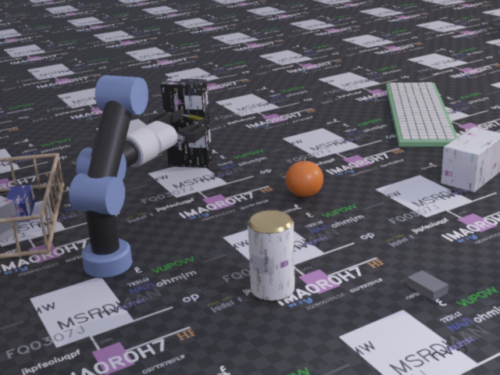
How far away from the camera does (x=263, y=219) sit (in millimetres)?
1031

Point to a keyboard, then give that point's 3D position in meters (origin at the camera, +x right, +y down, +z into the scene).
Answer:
[419,115], at (0.406, -0.173, 1.704)

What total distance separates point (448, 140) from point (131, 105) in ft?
2.50

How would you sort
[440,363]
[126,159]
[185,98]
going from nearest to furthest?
[440,363] < [126,159] < [185,98]

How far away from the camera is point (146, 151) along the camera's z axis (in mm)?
1278

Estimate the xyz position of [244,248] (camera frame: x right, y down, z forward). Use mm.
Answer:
(-10, 102, 1204)

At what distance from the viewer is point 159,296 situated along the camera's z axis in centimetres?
108.2

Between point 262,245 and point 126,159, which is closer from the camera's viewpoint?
point 262,245

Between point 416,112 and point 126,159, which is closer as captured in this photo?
point 126,159

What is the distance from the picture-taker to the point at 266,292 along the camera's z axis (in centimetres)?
104.7

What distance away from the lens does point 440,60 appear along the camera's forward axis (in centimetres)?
218.6

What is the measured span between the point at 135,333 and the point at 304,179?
1.562ft

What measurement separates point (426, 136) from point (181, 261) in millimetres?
688

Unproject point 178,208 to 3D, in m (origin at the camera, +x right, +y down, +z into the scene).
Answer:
(-0.135, 0.041, 1.348)

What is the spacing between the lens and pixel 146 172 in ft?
4.96

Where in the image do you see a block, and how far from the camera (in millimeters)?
[427,285], 1047 millimeters

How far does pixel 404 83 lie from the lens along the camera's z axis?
6.360 ft

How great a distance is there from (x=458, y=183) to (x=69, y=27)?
1970 millimetres

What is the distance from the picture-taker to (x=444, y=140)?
5.125 ft
